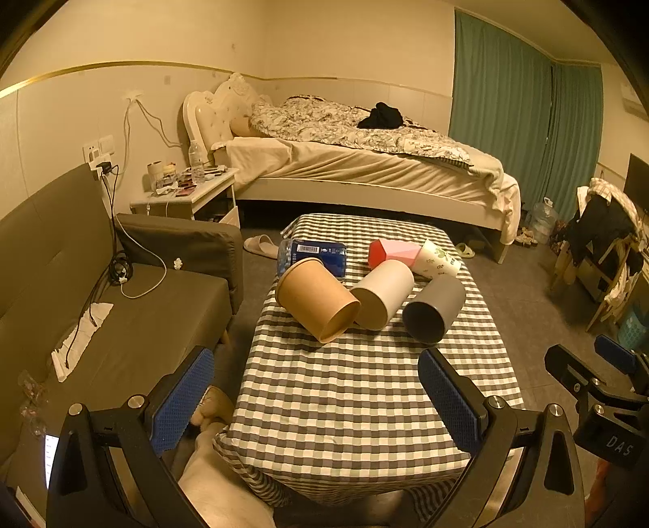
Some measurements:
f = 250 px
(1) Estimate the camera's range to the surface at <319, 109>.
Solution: 161 cm
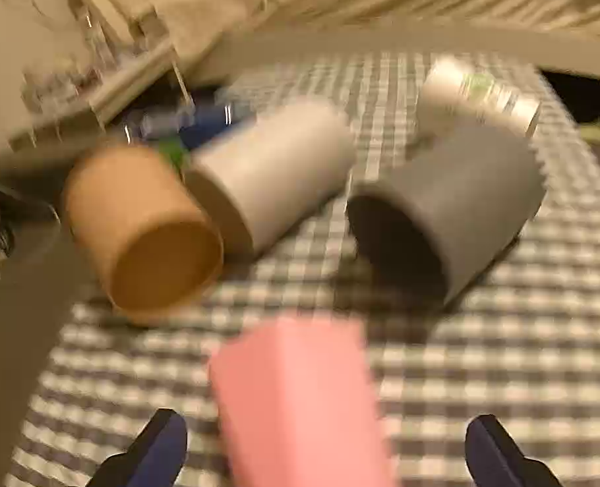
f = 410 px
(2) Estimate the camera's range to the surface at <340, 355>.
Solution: 15 cm
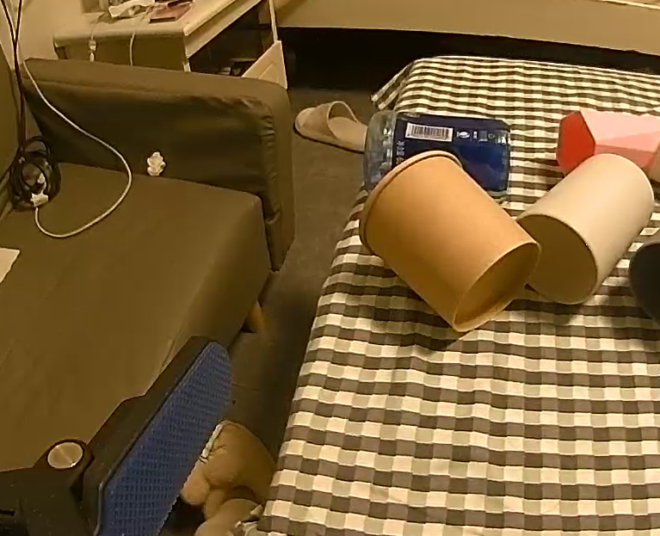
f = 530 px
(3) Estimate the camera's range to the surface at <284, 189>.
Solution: 85 cm
